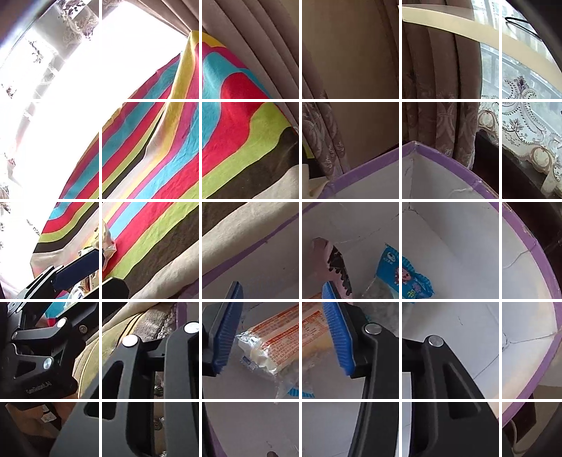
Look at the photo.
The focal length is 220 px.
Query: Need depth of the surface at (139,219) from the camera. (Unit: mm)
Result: 286 mm.
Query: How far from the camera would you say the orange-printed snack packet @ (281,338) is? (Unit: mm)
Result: 175 mm.
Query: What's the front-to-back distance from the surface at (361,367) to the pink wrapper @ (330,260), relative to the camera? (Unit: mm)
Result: 146 mm, approximately.
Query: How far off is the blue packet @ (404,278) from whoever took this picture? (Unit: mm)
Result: About 190 mm from the camera.
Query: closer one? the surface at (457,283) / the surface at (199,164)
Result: It looks like the surface at (457,283) is nearer.
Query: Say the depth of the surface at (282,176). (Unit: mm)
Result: 181 mm from the camera.
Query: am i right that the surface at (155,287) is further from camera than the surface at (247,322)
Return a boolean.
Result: False
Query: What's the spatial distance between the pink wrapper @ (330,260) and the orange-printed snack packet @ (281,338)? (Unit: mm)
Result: About 87 mm, straight-line.
